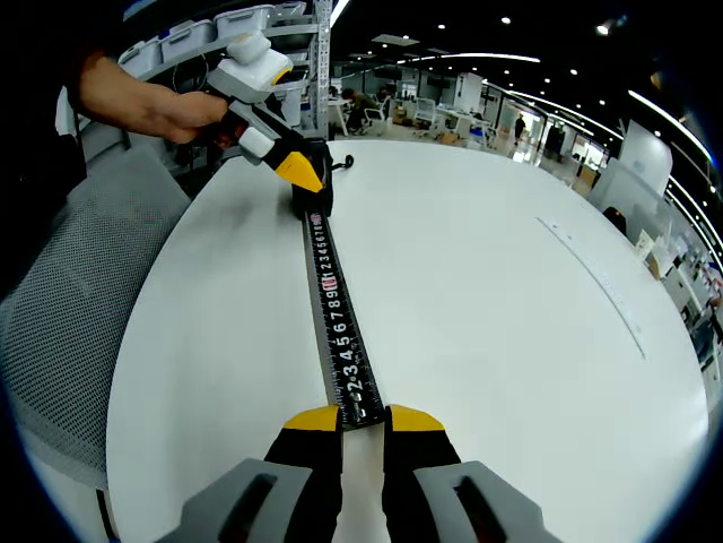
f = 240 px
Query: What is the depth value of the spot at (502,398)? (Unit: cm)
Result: about 13.0 cm
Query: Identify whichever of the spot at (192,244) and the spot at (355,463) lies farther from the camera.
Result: the spot at (192,244)
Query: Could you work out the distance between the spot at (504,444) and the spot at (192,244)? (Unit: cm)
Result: about 34.3 cm
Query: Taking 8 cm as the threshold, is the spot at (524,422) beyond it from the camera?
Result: yes
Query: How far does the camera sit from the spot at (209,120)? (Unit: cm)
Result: about 15.7 cm
